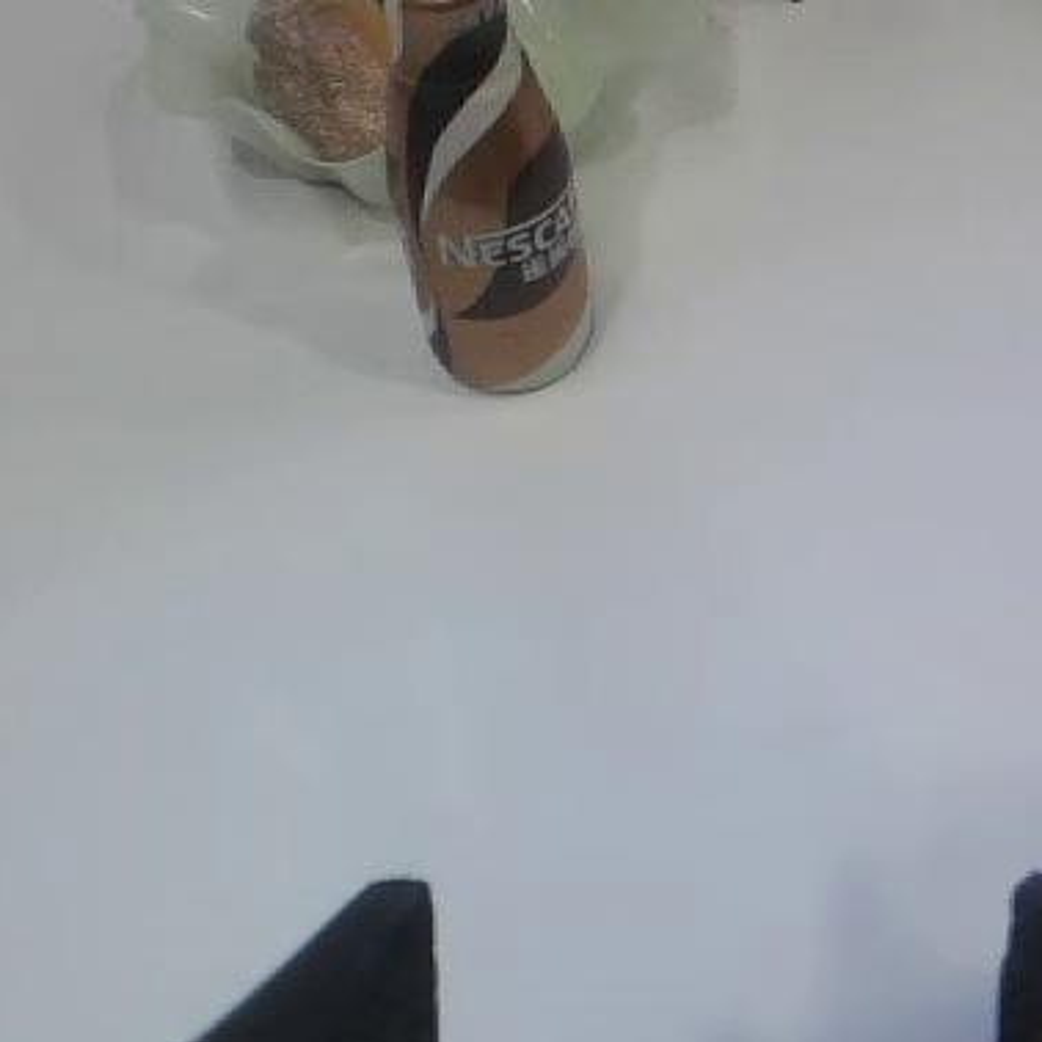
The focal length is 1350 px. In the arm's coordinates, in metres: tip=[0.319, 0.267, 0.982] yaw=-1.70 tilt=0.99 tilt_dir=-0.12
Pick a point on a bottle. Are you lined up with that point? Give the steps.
Bottle: pixel (483, 194)
Going straight down, the gripper lands: below the image
Offset right in the image ≈ -0.069 m
Offset up in the image ≈ 0.290 m
Image right, in the arm's axes = (cos(yaw), sin(yaw)) = (cos(-1.70), sin(-1.70)) = (-0.129, -0.992)
Image up, in the arm's axes = (-sin(yaw), cos(yaw)) = (0.992, -0.129)
Move = offset right · image right + offset up · image up = -0.069 · (-0.129, -0.992) + 0.290 · (0.992, -0.129) = (0.297, 0.031) m
New position = tip + move = (0.319, 0.267) + (0.297, 0.031) = (0.616, 0.298) m
Length of the move = √(0.297² + 0.031²) = 0.299 m
Lined up (within 0.02 m)? 0.299 ≥ 0.02, so no
